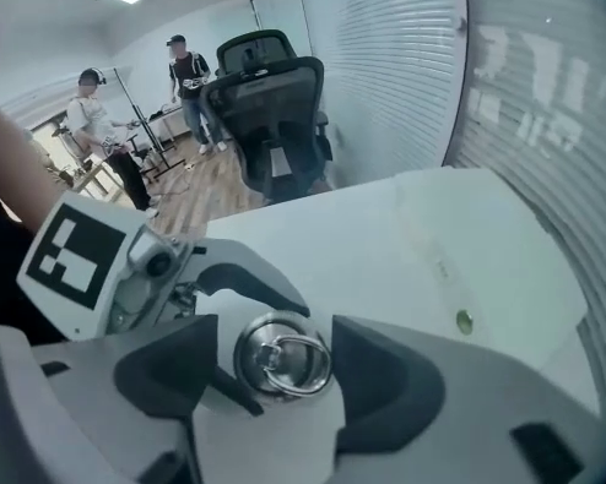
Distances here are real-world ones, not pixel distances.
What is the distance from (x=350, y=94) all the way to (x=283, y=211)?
80.9 centimetres

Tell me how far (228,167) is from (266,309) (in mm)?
2313

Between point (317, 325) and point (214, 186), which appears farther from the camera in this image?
point (214, 186)

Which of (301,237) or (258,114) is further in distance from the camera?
(258,114)

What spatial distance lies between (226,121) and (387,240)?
31.86 inches

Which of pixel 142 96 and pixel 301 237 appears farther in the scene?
pixel 142 96

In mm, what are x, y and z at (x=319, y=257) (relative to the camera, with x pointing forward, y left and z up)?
(286, -26, -25)

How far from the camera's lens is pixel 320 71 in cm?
54.9

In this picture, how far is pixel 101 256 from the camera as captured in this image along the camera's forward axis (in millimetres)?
70

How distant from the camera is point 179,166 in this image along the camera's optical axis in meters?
2.44

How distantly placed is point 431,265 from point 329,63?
3.669 feet

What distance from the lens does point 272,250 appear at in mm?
302

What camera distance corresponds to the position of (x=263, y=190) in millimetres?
1035

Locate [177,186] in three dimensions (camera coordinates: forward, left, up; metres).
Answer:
(2.034, 1.652, 0.722)

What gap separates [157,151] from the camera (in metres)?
2.51

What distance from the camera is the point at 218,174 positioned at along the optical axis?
202.7 cm

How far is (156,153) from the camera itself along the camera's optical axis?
2587 mm

